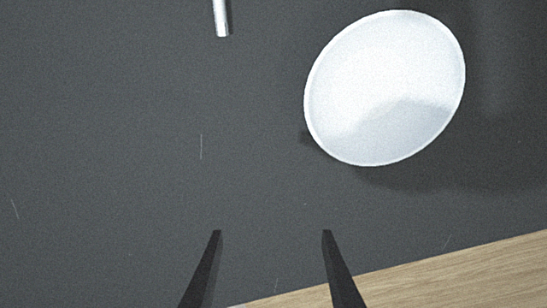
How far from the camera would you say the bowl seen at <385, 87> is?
The bowl seen at <385, 87> appears at a camera distance of 26.4 centimeters.
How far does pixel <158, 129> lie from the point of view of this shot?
The range from the camera to pixel <158, 129> is 28.3 centimeters.
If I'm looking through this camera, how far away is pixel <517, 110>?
Pixel <517, 110> has a depth from the camera of 28.3 centimeters.
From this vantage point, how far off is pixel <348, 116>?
The distance from the camera to pixel <348, 116> is 27.6 centimeters.
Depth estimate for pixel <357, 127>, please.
Pixel <357, 127> lies at roughly 27.8 centimeters from the camera.
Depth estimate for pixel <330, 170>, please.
From the viewpoint of this photo, pixel <330, 170> is 31.2 centimeters away.
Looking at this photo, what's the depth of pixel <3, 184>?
Along the camera's viewing axis, pixel <3, 184> is 31.0 centimeters out.
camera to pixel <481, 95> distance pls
The z-distance from the camera to pixel <481, 95> is 27.4 centimeters.
